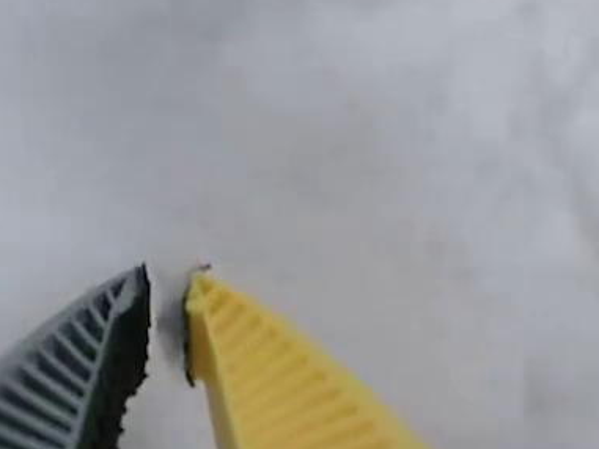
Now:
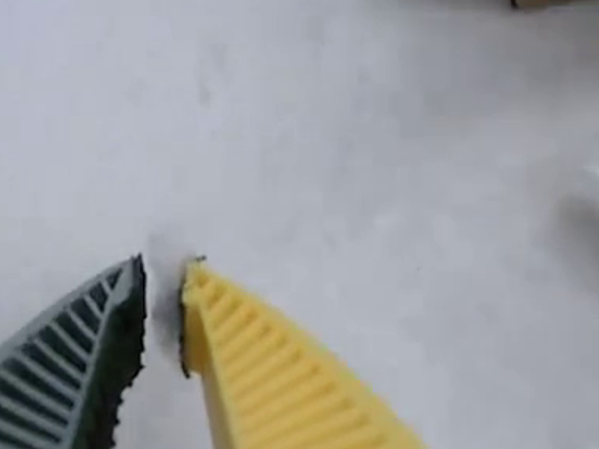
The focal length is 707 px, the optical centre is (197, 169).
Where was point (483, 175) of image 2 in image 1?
[228, 85]
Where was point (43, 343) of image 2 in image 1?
on the gripper
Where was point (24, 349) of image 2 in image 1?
on the gripper
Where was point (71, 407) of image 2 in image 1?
on the gripper
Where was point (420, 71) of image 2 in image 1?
out of view
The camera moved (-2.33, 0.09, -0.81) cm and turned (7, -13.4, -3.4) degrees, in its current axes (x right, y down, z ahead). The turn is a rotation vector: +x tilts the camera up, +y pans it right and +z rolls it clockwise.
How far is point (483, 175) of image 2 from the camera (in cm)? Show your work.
Match in image 1: (228, 85)
Lens distortion: small
With the camera's turn undone = (228, 85) rotated by (-7, 13.4, 3.4) degrees = (400, 178)
Shift in x = 400 - 483 = -83 px
Pixels from centre = 400 - 197 = 203 px
Depth = (focal length * move right - pixels from centre * move ahead) / shift = (707 * (-2.33) - 203 * (-0.81)) / (-83) = (-1647.31 - (-164.43)) / (-83) = -1482.88 / (-83) = 17.9 cm
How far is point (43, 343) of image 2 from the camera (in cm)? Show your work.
Match in image 1: it moves with the camera, so can't triangulate
Depth ~ 10.8 cm
